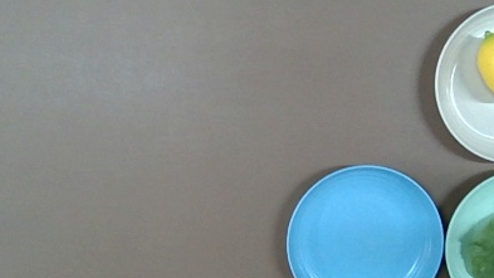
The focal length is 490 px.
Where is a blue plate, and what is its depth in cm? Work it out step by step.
Pixel: (365, 228)
Opposite edges: (291, 264), (439, 217)
Size in pixels = √((439 − 291)² + (264 − 217)²) = 155 px
True size ≈ 20.0 cm
Distance = focal length × true size / size in pixels = 490 × 20.0 / 155 = 63.2 cm
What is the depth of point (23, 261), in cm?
63.8
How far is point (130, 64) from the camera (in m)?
0.620
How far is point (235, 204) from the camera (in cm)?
63.4
